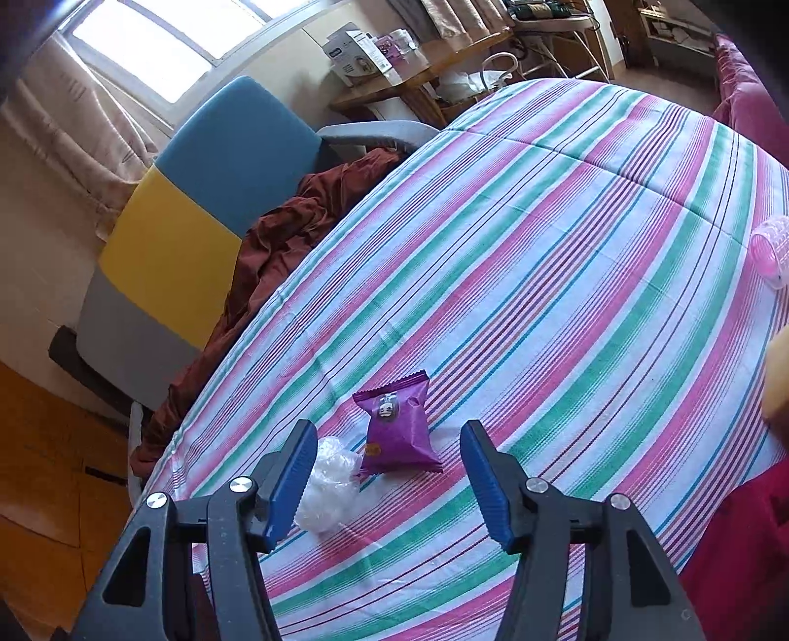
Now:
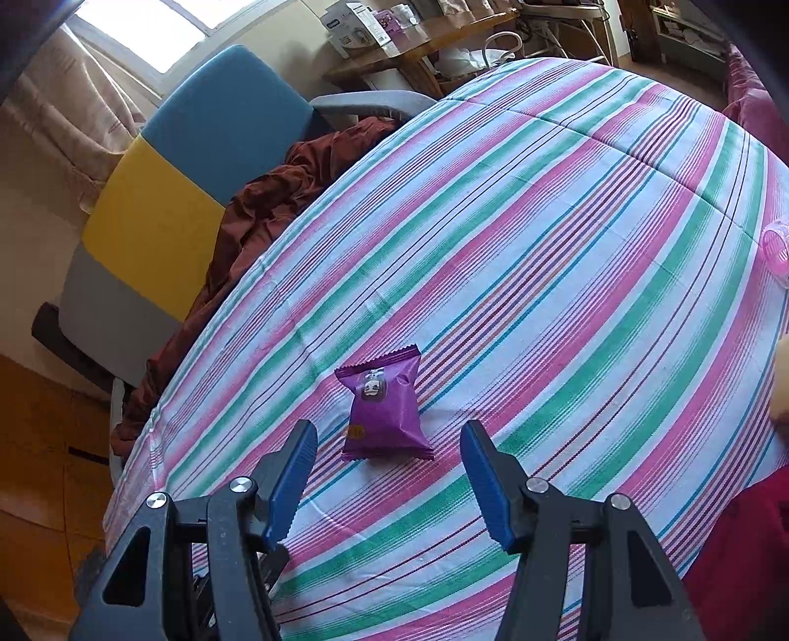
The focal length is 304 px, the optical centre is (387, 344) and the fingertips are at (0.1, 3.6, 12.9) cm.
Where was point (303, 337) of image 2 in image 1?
[322, 364]
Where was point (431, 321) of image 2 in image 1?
[439, 348]
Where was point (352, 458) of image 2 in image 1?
[369, 474]
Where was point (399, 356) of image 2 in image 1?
[410, 381]
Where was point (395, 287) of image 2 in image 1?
[406, 317]
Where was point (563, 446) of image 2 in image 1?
[559, 456]
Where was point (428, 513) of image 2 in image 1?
[438, 520]
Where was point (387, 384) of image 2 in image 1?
[399, 406]
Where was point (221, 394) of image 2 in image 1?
[244, 418]
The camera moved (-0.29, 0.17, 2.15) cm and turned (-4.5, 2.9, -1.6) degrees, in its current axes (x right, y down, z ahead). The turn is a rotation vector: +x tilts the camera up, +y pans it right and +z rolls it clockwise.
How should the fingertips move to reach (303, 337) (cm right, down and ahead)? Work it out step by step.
Same point in image 1: (322, 364)
Lens distortion: small
With the camera's turn undone = (322, 364) rotated by (4.5, -2.9, 1.6) degrees = (306, 338)
Parallax in x = 306 - 303 = 3 px, too small to triangulate
Depth ~ 25.7 cm
Right of the camera ~ -7.3 cm
Down from the camera ~ -0.7 cm
From the fingertips = (right, down, depth) - fingertips = (-7.3, -0.7, 25.7) - (0.1, 3.6, 12.9) = (-7.4, -4.3, 12.8) cm
Would closing now pinch that exact spot? no
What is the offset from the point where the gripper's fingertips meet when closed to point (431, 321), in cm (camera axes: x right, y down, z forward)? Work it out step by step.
Same point in image 1: (439, 348)
Lens distortion: small
With the camera's turn undone = (439, 348) rotated by (4.5, -2.9, 1.6) degrees = (424, 325)
Parallax in x = 424 - 431 = -7 px, too small to triangulate
Depth ~ 19.9 cm
Right of the camera = (x - centre x) * depth / focal length = (431 - 387) * 19.9 / 304 = 2.9 cm
Down from the camera = (y - centre y) * depth / focal length = (321 - 344) * 19.9 / 304 = -1.5 cm
From the fingertips = (right, down, depth) - fingertips = (2.9, -1.5, 19.9) - (0.1, 3.6, 12.9) = (2.8, -5.1, 7.0) cm
Would closing now pinch that exact spot? no
